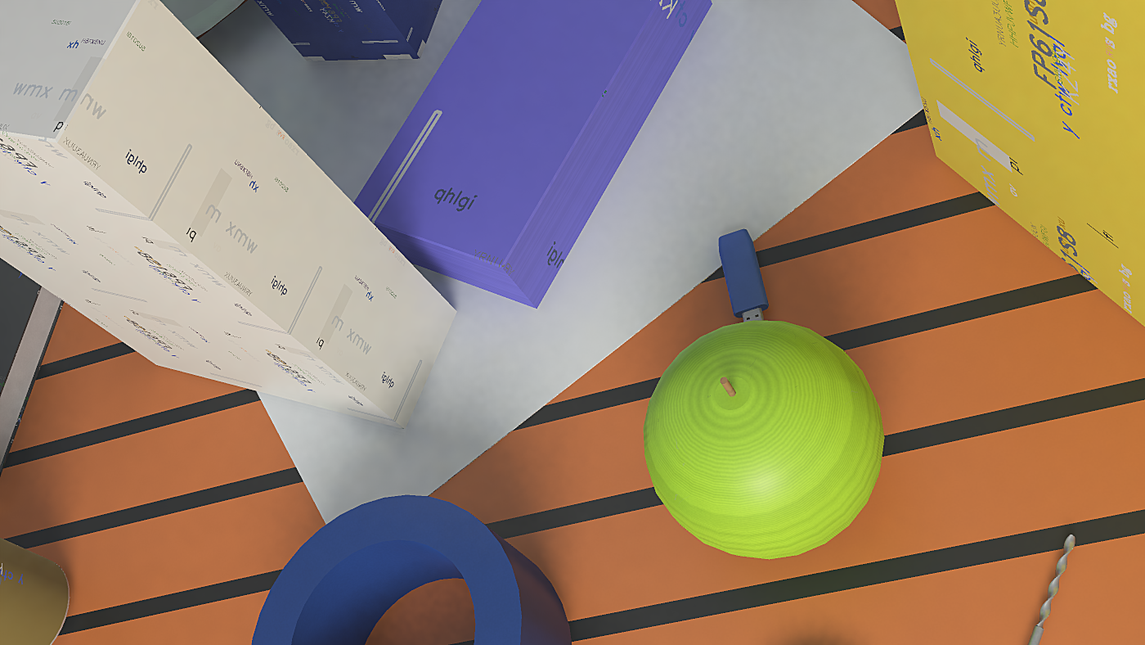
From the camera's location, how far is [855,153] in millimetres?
555

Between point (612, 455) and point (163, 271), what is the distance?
0.615ft

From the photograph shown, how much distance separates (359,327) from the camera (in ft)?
1.760

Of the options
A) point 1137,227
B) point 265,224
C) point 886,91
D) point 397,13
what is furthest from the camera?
point 397,13

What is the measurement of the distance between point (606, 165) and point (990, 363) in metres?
0.192

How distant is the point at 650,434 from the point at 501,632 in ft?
0.284

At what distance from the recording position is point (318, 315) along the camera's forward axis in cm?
51.3

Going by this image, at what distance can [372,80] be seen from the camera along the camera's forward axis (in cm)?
68.8

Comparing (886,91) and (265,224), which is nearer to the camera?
(265,224)

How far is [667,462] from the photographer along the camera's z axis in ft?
1.468

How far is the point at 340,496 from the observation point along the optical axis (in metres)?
0.573

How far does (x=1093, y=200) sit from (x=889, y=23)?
0.175 m

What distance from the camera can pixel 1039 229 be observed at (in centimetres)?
49.6

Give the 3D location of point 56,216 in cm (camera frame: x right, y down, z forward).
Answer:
(-18.4, -3.8, 47.2)

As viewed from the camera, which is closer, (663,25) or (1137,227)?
(1137,227)

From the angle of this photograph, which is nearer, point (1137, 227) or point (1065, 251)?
point (1137, 227)

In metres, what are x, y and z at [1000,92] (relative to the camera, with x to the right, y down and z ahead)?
(0.142, -0.076, 0.438)

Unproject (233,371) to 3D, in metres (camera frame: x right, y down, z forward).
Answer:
(-0.153, 0.022, 0.598)

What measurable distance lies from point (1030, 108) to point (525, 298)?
231 millimetres

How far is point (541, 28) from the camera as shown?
605 mm

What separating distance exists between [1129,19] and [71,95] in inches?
11.92

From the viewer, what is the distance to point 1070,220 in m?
0.464

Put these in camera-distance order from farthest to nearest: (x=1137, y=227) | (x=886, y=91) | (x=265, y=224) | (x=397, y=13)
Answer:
(x=397, y=13) > (x=886, y=91) > (x=265, y=224) > (x=1137, y=227)
